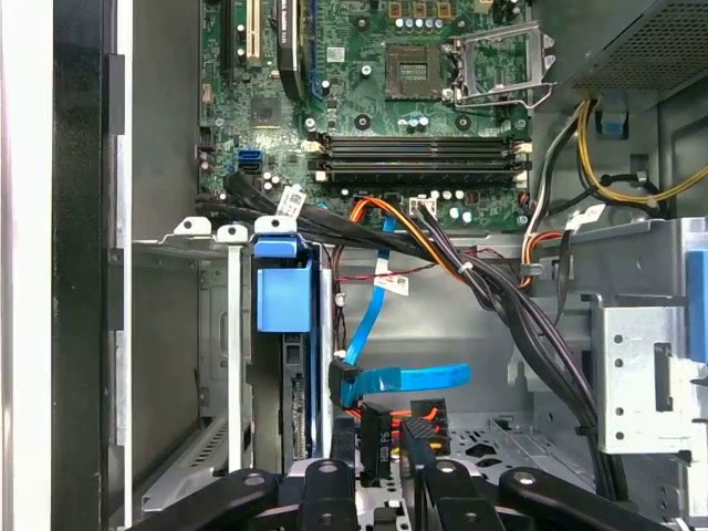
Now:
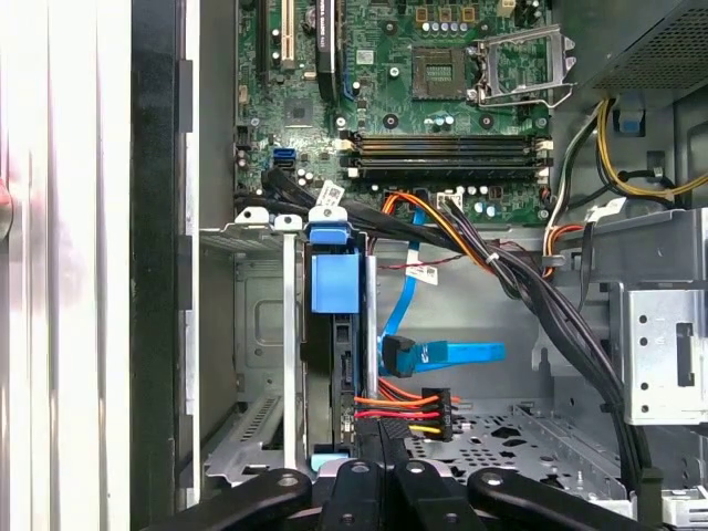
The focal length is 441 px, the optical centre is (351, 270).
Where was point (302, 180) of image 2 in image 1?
[268, 184]
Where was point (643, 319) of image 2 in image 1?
[618, 338]
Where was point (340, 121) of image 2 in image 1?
[309, 121]
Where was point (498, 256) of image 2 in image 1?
[471, 265]
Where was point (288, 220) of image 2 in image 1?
[232, 231]
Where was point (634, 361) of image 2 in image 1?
[608, 384]
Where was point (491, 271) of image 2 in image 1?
[464, 281]
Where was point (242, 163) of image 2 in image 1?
[205, 165]
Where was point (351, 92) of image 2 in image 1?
[320, 91]
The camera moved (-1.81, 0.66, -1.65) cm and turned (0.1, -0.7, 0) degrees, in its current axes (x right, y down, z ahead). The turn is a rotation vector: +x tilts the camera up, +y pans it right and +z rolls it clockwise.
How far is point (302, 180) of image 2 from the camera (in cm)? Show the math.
In image 1: (268, 184)
Lens distortion: small
Corrected for the turn = (268, 184) rotated by (-0.1, 0.7, 0) degrees = (274, 185)
Shift in x = 274 - 302 = -28 px
Pixels from centre = 274 - 351 = -77 px
Depth = (focal length * move right - pixels from centre * move ahead) / shift = (441 * (-1.81) - (-77) * (-1.65)) / (-28) = (-798.21 - 127.05) / (-28) = -925.26 / (-28) = 33.0 cm
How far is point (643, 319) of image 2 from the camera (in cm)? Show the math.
In image 1: (618, 338)
Lens distortion: small
Corrected for the turn = (618, 338) rotated by (-0.1, 0.7, 0) degrees = (625, 339)
Shift in y = 339 - 319 = 20 px
Pixels from centre = 339 - 270 = 69 px
Depth = (focal length * move down - pixels from centre * move ahead) / shift = (441 * 0.66 - 69 * (-1.65)) / 20 = (291.06 - (-113.85)) / 20 = 404.91 / 20 = 20.2 cm
